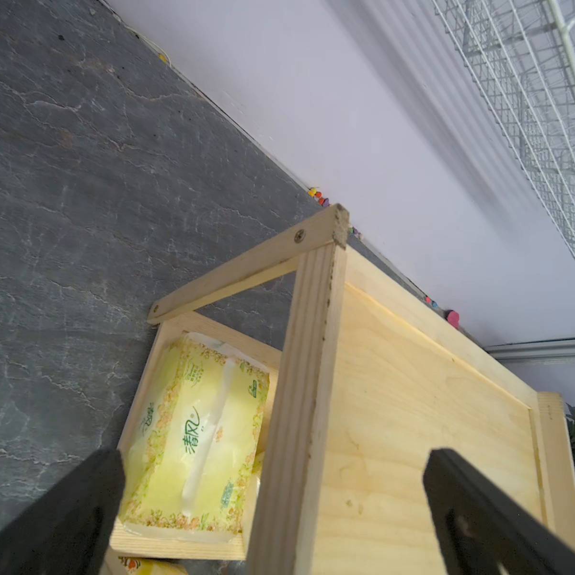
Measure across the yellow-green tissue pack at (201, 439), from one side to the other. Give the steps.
Real size ≈ 9.7 cm
Edge pixels: (137, 427), (255, 450)
Apparent size = sqrt((255 - 137)^2 + (450 - 427)^2) = 120 px
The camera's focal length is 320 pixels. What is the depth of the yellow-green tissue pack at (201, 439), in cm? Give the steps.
Depth = focal length * real size / apparent size = 320 * 9.7 / 120 = 25.9 cm
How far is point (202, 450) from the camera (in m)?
0.249
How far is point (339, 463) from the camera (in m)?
0.131
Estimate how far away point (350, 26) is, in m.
0.336
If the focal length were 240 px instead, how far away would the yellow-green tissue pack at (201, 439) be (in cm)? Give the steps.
Depth = focal length * real size / apparent size = 240 * 9.7 / 120 = 19.4 cm
